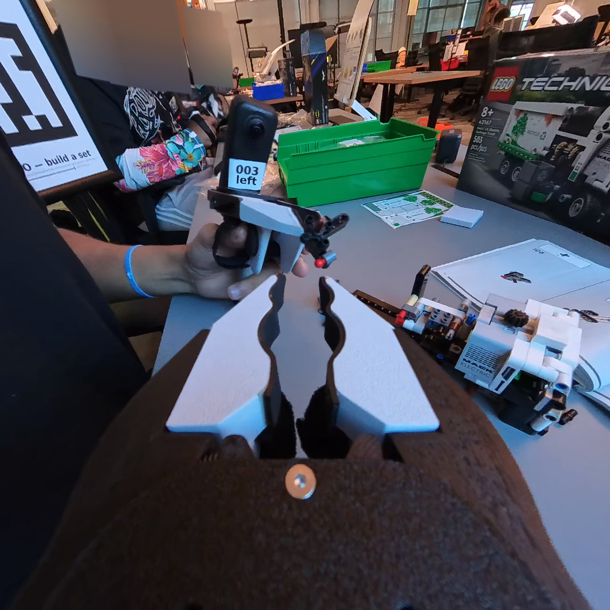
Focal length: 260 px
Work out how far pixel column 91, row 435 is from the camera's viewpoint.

8.1 inches

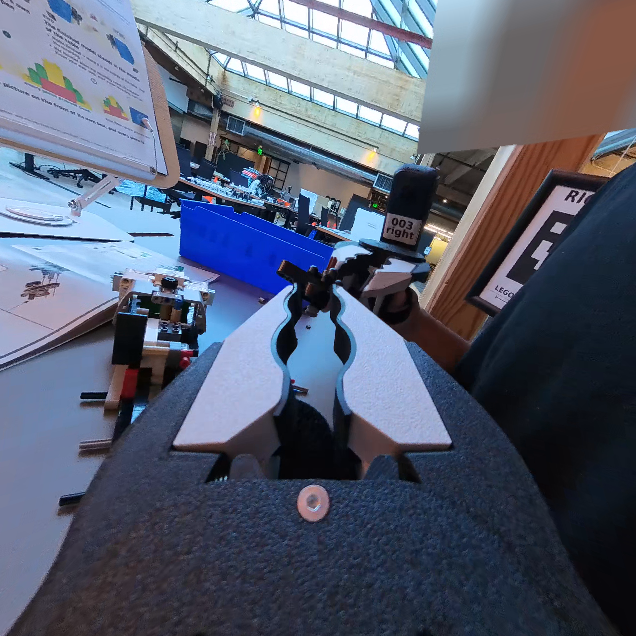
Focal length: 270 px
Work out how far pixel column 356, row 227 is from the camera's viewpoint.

164.3 inches

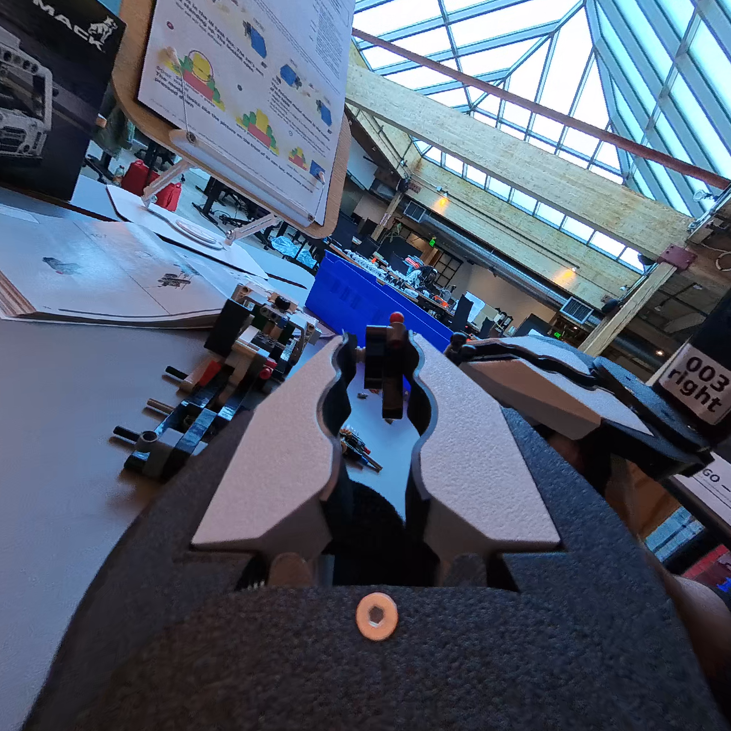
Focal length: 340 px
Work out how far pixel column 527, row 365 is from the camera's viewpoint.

5.5 inches

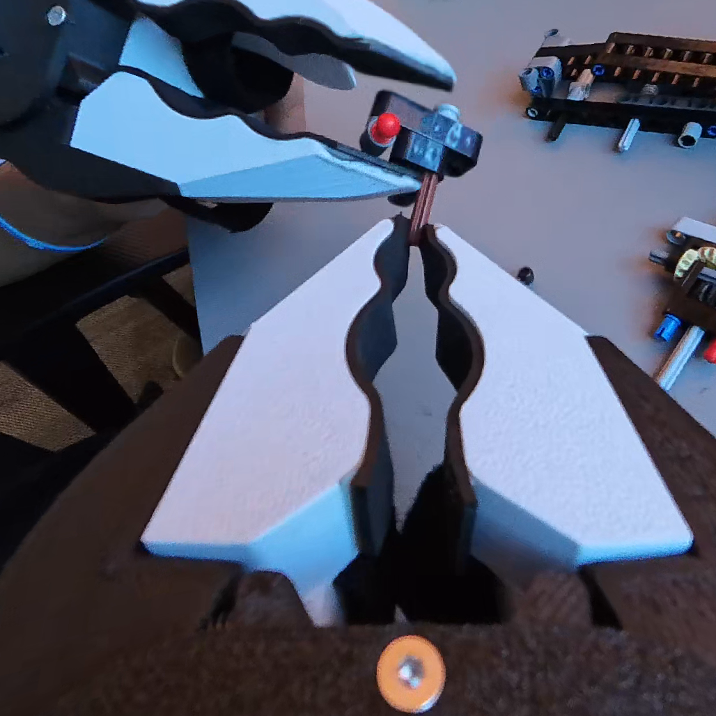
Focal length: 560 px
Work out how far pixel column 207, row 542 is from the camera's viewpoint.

2.8 inches

